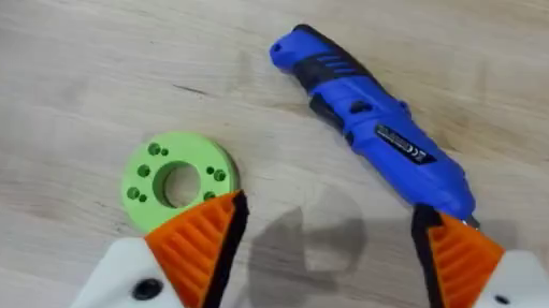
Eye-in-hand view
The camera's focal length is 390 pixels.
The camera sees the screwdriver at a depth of 29.6 cm.
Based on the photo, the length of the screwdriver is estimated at 20.3 cm.
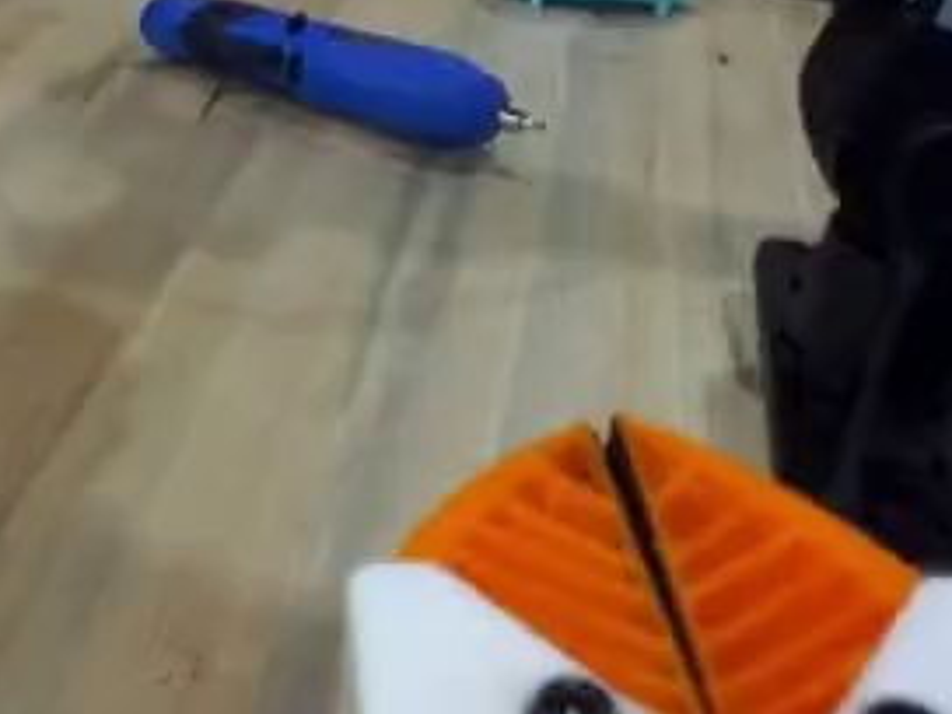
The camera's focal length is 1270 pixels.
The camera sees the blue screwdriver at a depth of 63.7 cm.
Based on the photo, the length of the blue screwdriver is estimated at 21.6 cm.
